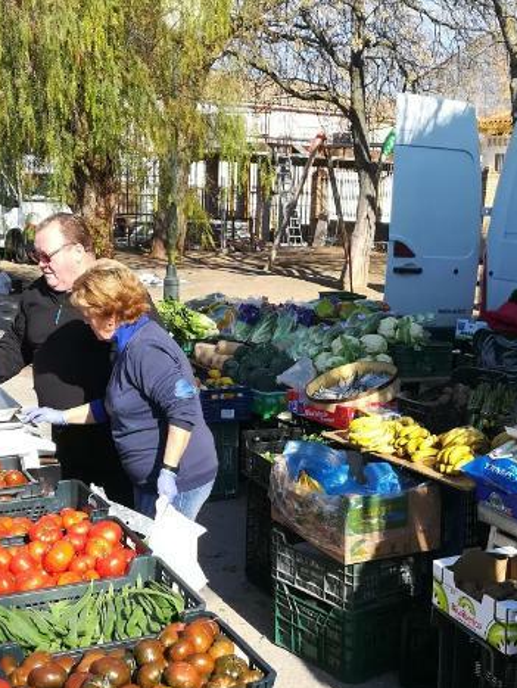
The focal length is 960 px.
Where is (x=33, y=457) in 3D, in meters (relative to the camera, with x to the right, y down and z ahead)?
(-1.26, 0.64, 5.39)

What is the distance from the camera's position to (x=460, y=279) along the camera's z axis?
10263mm

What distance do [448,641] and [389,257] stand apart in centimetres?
629

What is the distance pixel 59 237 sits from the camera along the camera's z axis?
17.1ft

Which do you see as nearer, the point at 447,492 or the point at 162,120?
the point at 447,492

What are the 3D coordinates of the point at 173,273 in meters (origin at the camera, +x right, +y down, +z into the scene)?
(-1.30, -1.07, 14.82)

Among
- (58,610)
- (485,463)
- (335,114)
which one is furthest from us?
(335,114)

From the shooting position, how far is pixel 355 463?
5833 mm

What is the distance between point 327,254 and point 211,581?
22961 mm

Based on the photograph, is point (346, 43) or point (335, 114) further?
point (335, 114)

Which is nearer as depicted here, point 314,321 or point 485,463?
point 485,463

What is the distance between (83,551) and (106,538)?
116 millimetres

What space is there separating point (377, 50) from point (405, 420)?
547 inches

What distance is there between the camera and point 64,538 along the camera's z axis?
4.19m

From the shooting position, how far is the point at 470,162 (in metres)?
10.0

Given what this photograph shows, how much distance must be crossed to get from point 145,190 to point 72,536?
341 inches

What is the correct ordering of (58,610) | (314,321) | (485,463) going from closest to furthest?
(58,610) < (485,463) < (314,321)

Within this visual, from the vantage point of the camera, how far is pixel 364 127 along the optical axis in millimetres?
18409

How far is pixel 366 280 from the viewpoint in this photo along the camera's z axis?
21418 mm

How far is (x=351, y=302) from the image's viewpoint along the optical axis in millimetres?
10626

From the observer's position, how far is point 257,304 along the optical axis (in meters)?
11.4

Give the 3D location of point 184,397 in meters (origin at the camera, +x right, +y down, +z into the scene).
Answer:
(-0.33, 0.24, 4.38)

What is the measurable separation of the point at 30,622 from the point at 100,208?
749cm
